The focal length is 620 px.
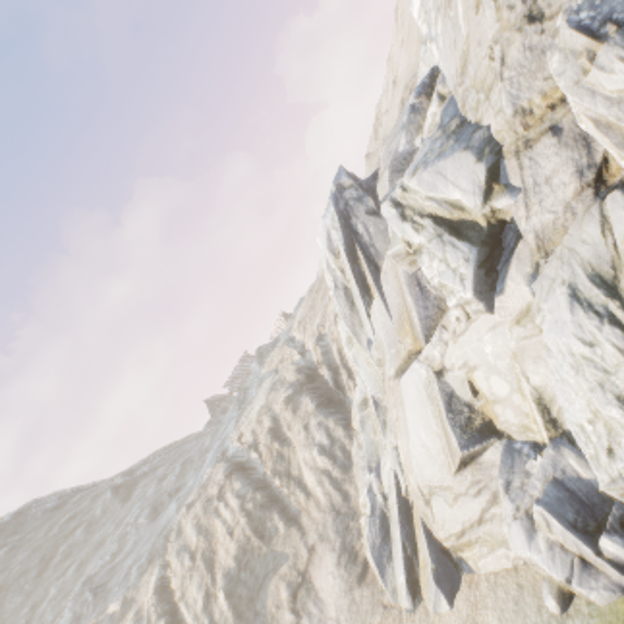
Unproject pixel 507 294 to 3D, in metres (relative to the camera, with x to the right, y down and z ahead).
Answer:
(5.37, -0.44, 16.31)

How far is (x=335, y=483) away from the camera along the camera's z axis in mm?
30676

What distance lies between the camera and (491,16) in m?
15.7

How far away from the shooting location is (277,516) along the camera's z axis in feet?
112

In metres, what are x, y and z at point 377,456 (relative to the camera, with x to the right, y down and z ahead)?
(2.94, 6.34, 26.15)

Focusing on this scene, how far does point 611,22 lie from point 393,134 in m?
12.2

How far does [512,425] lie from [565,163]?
711cm

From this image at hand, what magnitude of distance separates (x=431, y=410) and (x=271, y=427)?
2173 cm

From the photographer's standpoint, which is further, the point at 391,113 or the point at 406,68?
the point at 391,113

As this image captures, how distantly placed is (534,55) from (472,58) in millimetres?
2811

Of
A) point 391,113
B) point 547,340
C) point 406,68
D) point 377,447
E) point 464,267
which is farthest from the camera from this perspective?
point 391,113

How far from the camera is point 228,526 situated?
1491 inches

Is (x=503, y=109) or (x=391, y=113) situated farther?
(x=391, y=113)

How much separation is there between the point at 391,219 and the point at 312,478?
57.9 feet

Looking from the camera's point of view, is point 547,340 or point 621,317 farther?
point 547,340

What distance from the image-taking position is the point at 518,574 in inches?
645

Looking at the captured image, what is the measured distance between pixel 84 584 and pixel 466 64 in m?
58.2

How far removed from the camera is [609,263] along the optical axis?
12.2 metres

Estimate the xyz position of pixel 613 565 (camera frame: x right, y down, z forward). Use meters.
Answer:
(6.62, 5.58, 12.33)

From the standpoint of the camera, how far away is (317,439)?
33883 millimetres

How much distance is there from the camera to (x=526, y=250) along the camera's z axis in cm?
1565

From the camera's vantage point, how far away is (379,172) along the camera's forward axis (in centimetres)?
2388

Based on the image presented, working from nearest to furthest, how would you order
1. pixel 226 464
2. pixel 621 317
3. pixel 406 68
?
pixel 621 317
pixel 226 464
pixel 406 68
